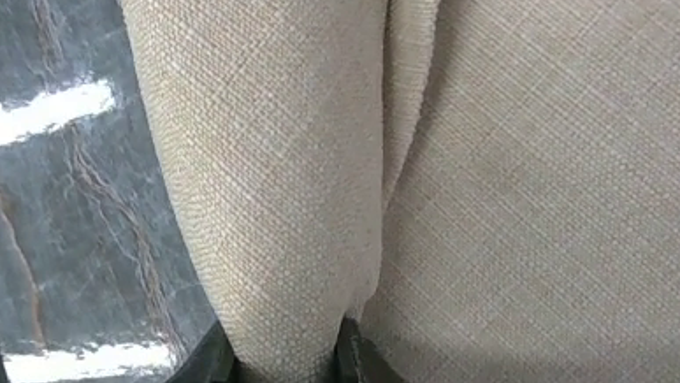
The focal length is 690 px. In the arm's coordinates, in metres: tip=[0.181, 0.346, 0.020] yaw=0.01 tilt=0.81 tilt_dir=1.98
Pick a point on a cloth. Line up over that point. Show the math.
Cloth: pixel (550, 137)
Spot straight below the gripper: (307, 328)
Offset right in the picture ≈ 0.051 m
Offset up in the picture ≈ 0.042 m
Picture right, in the arm's axes = (cos(yaw), sin(yaw)) = (cos(0.01), sin(0.01)) = (1.000, 0.010)
Picture up, in the arm's axes = (-sin(yaw), cos(yaw)) = (-0.010, 1.000)
Move = offset right × picture right + offset up × picture up = 0.051 × (1.000, 0.010) + 0.042 × (-0.010, 1.000) = (0.051, 0.043) m
Goal = tip + move = (0.181, 0.346) + (0.051, 0.043) = (0.232, 0.389) m
Length of the move = √(0.051² + 0.043²) = 0.067 m
Lined up before the move (within 0.02 m)? 0.067 ≥ 0.02, so no
